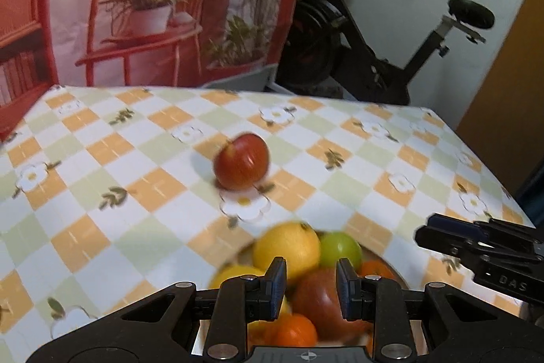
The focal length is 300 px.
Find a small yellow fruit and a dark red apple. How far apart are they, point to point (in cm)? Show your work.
Small yellow fruit: pixel (294, 242), depth ≈ 23.1 cm
Dark red apple: pixel (314, 299), depth ≈ 20.1 cm
Gap across the image ≈ 4.0 cm
Depth gap = 23.1 - 20.1 = 3.0 cm
Total distance = √(gap across the image² + depth gap²) = √(4.0² + 3.0²) = 5.0 cm
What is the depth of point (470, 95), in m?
1.325
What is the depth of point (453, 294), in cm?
8.6
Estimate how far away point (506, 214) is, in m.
0.449
